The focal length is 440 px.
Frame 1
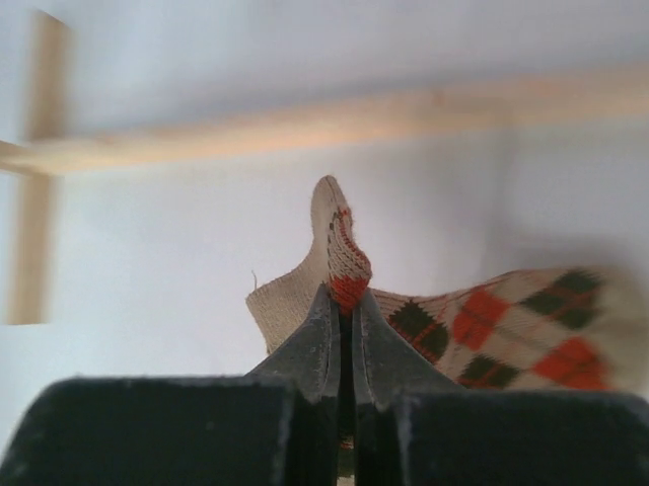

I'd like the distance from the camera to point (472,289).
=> Roughly 9.9 in.
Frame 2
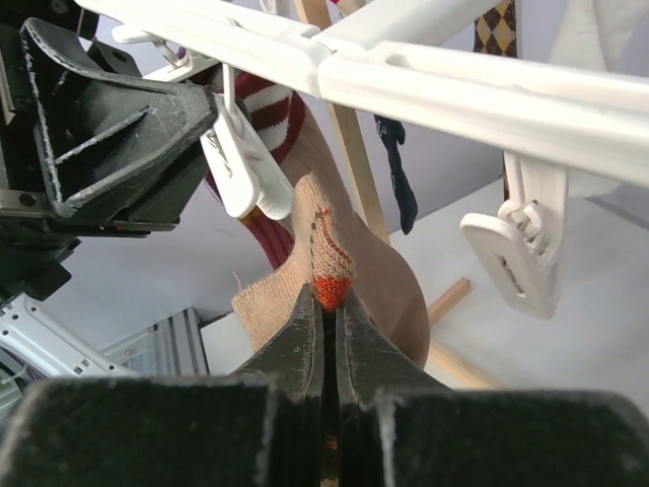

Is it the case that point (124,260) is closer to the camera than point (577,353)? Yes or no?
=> No.
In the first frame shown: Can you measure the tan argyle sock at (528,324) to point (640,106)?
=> Roughly 5.4 in.
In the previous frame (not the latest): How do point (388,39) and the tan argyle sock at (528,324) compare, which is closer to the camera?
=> The tan argyle sock at (528,324).
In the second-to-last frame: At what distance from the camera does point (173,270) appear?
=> Roughly 12.6 in.
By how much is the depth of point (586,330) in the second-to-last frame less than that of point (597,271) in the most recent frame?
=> 14.6 in.
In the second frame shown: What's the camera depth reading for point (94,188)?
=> Roughly 6.5 in.
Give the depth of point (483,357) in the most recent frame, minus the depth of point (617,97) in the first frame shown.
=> 12.6 in.
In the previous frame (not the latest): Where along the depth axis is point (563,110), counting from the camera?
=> Roughly 9.6 in.
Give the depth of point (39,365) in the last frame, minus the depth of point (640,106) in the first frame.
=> 9.1 in.
